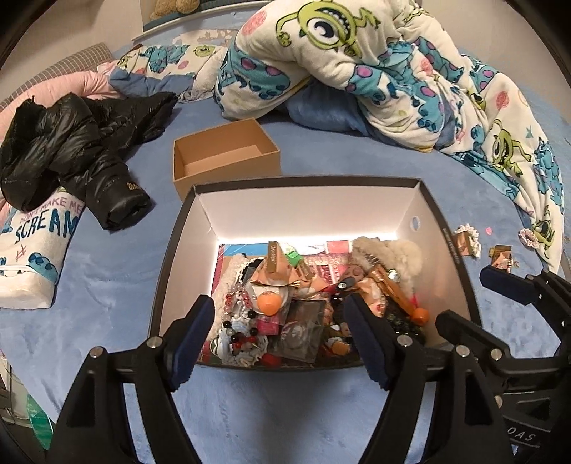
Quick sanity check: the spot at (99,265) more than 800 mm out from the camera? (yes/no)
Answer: No.
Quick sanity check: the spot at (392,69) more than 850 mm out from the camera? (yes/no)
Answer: No.
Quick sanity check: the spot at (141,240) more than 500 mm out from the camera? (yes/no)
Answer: No.
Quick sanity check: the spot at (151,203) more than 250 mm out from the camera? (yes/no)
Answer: Yes.
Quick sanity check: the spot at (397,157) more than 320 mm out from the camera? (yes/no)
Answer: Yes.
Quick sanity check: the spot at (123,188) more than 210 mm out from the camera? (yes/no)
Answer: Yes.
